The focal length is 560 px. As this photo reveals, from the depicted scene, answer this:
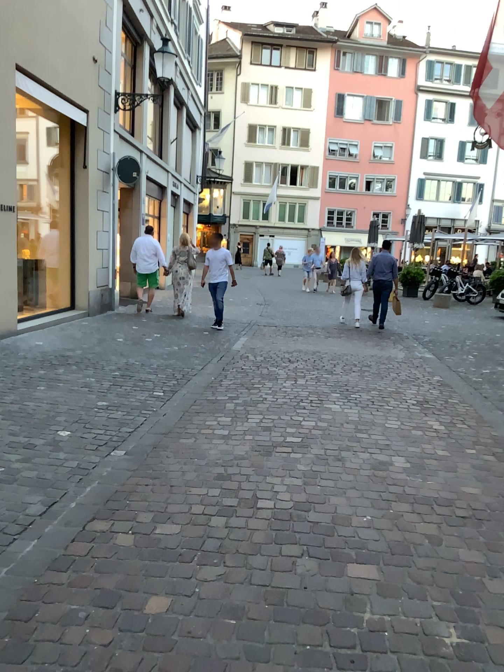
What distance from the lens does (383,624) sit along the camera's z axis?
201 cm

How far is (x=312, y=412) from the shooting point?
4.66 metres

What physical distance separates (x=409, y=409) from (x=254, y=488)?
2214mm

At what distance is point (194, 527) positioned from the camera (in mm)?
2670

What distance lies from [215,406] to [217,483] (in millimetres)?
1547

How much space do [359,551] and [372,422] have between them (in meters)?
2.03

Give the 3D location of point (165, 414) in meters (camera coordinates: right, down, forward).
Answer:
(-0.69, 0.69, 4.50)

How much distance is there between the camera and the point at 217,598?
213 cm

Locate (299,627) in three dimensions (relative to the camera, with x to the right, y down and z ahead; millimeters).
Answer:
(170, 1054, 1974)

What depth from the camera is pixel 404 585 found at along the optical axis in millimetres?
2254

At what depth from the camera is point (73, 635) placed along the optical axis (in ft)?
6.23

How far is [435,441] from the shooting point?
162 inches

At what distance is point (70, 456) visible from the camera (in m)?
3.54

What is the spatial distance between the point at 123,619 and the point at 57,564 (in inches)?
19.7

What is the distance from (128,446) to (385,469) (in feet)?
5.59

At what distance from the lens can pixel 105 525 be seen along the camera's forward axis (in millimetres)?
2695

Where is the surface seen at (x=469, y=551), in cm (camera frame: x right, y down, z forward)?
(99, 101, 254)
